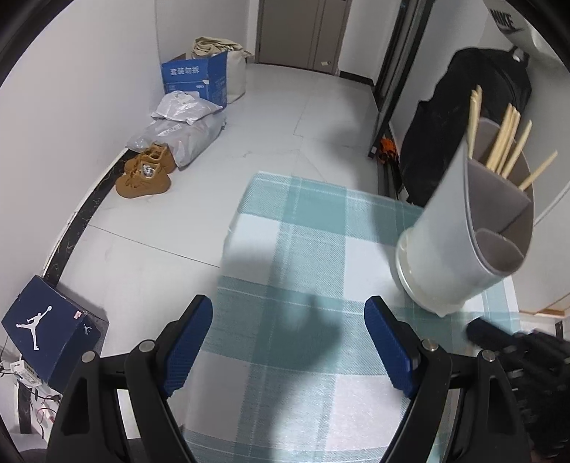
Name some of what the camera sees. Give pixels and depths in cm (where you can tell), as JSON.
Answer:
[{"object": "blue carton", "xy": [195, 78], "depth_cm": 89.2}, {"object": "navy shoe box", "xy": [48, 329]}, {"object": "checked tablecloth", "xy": [306, 248], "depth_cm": 23.5}, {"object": "black bag", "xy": [444, 115], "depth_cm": 37.0}, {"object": "grey divided utensil holder", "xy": [469, 226], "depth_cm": 12.4}]

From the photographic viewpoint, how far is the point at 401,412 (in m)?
0.142

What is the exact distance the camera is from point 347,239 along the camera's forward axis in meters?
0.248

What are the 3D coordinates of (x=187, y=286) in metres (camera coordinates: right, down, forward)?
(-0.289, 0.161, 0.617)

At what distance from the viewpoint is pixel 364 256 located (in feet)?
0.779

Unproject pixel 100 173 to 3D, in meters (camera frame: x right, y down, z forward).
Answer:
(-0.791, -0.259, 0.718)

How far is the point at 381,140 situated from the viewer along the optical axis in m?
1.035

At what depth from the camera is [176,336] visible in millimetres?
73

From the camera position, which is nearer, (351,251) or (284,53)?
(351,251)

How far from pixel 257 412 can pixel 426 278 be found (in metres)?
0.192

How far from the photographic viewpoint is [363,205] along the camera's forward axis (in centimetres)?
28.0

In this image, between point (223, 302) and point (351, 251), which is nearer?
point (223, 302)

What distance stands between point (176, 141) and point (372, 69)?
2.082 meters

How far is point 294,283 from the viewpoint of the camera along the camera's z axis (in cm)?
21.1

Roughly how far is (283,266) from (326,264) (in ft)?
0.144

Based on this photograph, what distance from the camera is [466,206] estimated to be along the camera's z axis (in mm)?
125

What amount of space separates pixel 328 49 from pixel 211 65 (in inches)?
60.12

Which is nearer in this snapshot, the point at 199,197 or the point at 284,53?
the point at 199,197
